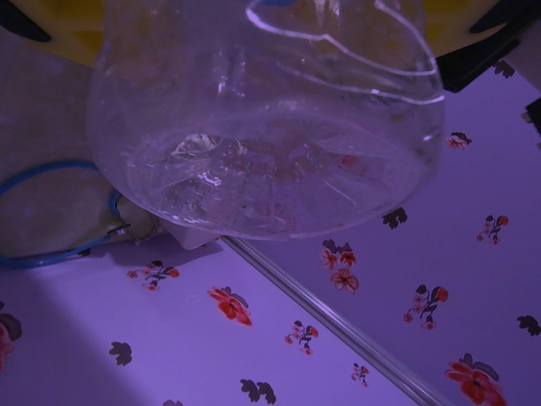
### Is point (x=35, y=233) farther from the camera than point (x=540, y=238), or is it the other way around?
point (x=540, y=238)

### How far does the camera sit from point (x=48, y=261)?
approx. 555 millimeters

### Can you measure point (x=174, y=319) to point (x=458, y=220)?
approx. 612 millimeters

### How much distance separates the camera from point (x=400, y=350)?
approx. 759 millimeters

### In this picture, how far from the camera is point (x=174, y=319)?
approx. 597 millimeters

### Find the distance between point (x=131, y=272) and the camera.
approx. 647 millimeters

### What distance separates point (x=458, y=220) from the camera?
approx. 699 millimeters

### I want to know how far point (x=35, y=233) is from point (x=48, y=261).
approx. 64 millimeters

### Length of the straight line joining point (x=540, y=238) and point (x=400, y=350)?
approx. 374 millimeters

